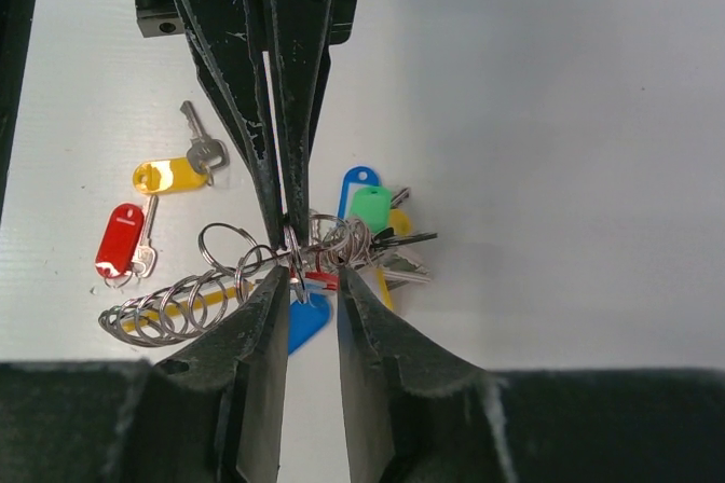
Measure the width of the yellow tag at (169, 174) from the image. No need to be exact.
2 centimeters

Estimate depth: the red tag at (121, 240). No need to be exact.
29 centimeters

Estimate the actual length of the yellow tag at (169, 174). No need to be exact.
4 centimeters

